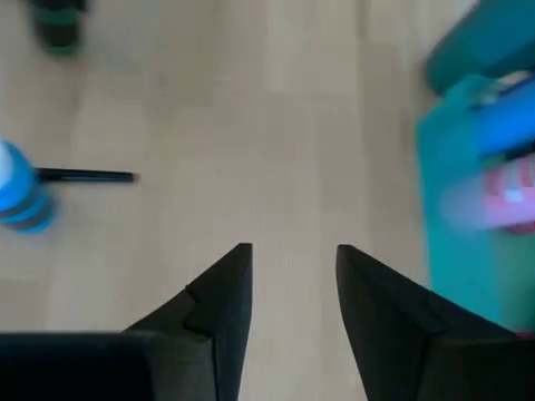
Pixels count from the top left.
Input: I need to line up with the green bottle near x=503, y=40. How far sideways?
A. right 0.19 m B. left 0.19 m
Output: A
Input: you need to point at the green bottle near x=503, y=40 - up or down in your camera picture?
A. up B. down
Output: A
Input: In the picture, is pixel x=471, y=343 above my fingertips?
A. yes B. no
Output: B
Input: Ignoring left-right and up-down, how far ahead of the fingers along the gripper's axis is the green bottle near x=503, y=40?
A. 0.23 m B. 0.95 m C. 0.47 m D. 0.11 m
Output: A
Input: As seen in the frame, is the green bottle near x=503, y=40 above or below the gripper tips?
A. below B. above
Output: B
